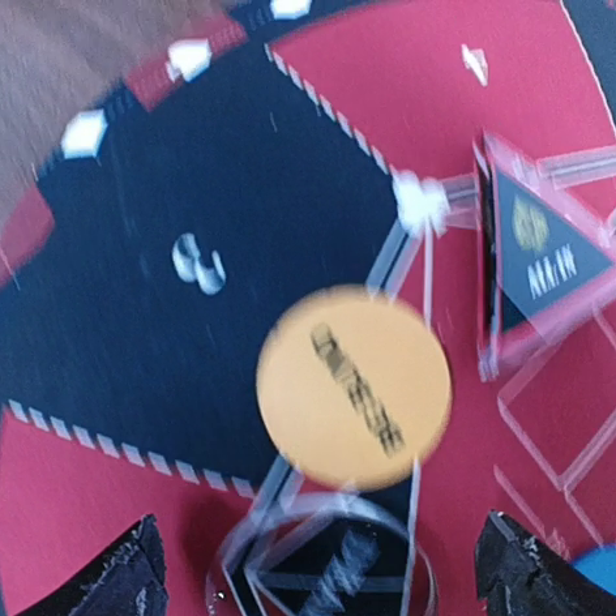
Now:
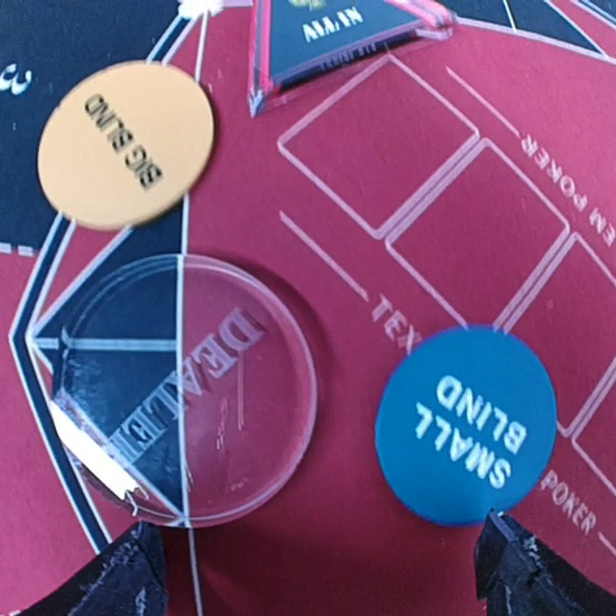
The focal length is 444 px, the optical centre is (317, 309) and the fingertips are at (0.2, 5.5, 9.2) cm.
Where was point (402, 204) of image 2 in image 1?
[579, 455]
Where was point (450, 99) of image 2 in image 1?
out of view
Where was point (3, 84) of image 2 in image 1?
[180, 261]
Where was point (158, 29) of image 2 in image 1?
[377, 233]
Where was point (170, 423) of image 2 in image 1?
out of view
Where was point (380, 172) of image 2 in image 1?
[569, 428]
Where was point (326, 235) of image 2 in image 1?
[525, 488]
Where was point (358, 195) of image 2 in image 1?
[551, 450]
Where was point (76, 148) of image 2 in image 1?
[304, 390]
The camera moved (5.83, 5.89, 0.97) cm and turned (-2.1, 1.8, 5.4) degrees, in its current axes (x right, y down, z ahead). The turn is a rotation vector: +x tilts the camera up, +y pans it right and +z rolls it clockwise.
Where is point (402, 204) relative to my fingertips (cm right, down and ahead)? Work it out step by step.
Same point in image 1: (579, 455)
Lens distortion: too large to triangulate
Estimated depth ≈ 10.8 cm
Right of the camera = (x − centre x) × depth / focal length = (402 − 317) × 10.8 / 444 = 2.1 cm
Down from the camera = (y − centre y) × depth / focal length = (204 − 309) × 10.8 / 444 = -2.6 cm
From the fingertips = (right, down, depth) − fingertips = (2.1, -2.6, 10.8) − (0.2, 5.5, 9.2) = (1.9, -8.1, 1.6) cm
If I closed now, would that point be between the fingertips? no
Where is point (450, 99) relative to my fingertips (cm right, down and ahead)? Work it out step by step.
Same point in image 1: out of view, so can't triangulate
Estimated depth ≈ 11.3 cm
Right of the camera ≈ 3.8 cm
Down from the camera ≈ -6.0 cm
From the fingertips = (right, down, depth) − fingertips = (3.8, -6.0, 11.3) − (0.2, 5.5, 9.2) = (3.6, -11.5, 2.1) cm
If I closed now, would that point be between the fingertips? no
